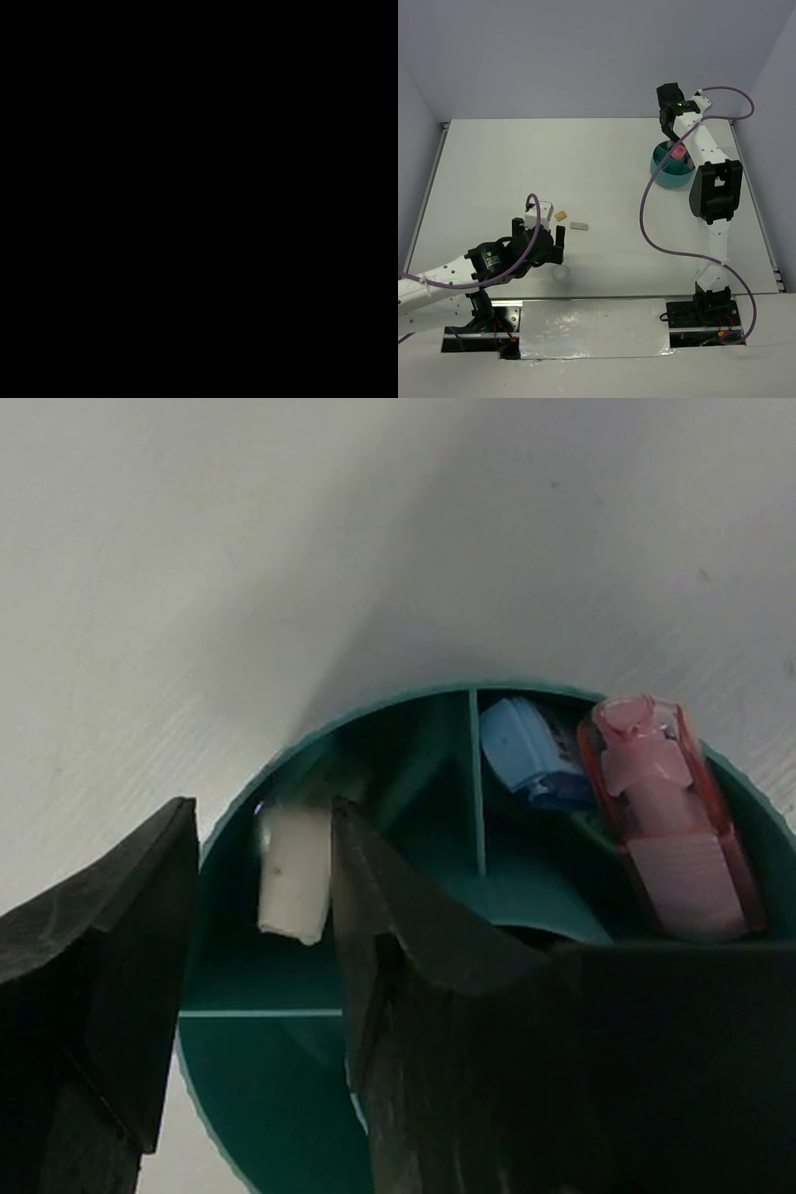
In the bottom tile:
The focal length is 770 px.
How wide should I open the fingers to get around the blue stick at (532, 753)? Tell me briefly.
Side to side, the width of the blue stick at (532, 753) is about 18 mm.
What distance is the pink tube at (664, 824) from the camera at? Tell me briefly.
The distance between the lens and the pink tube at (664, 824) is 162 mm.
